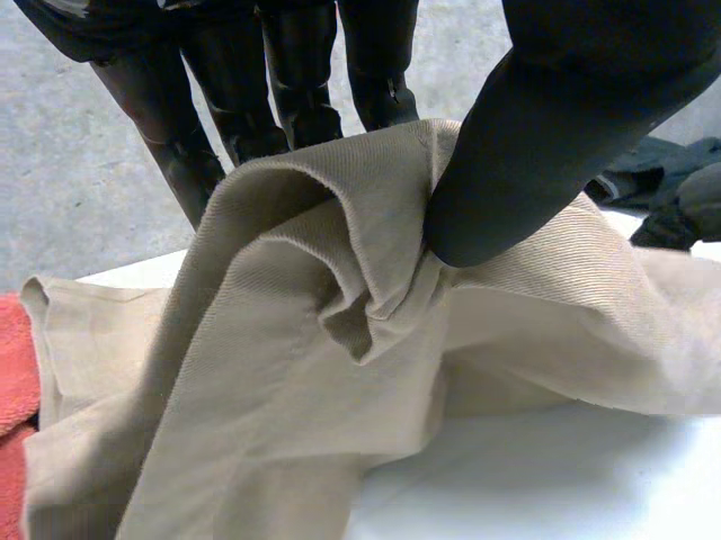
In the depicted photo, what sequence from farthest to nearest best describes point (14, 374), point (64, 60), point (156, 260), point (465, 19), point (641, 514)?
point (465, 19) → point (156, 260) → point (64, 60) → point (14, 374) → point (641, 514)

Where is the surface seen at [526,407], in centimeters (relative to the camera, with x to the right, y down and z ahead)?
(11.0, 8.9, 29.3)

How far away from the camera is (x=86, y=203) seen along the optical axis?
596mm

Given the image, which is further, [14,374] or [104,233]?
[104,233]

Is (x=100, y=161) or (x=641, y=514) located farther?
(x=100, y=161)

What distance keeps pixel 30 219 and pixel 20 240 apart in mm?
30

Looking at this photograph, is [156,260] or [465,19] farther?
[465,19]

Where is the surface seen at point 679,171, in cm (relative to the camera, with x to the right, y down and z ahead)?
(38.1, -12.3, 52.5)

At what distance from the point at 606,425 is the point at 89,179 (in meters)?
0.647

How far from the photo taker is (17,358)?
297mm

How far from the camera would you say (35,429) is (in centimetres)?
26.4

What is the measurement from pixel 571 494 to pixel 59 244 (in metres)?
0.655

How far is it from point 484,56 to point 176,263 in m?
0.677

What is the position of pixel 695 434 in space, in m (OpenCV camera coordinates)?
(0.203, 0.098, 0.266)

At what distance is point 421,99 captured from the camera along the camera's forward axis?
0.805 metres

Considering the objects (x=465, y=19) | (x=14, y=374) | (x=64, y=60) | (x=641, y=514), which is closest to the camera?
(x=641, y=514)

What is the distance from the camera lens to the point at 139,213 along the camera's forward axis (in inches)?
24.93

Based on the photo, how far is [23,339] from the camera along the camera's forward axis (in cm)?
31.1

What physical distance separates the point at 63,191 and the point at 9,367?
37.2 centimetres

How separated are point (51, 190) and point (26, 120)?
8.7 centimetres

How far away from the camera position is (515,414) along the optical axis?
295 mm

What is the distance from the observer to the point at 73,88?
549mm

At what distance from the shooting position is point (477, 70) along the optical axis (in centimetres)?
84.4
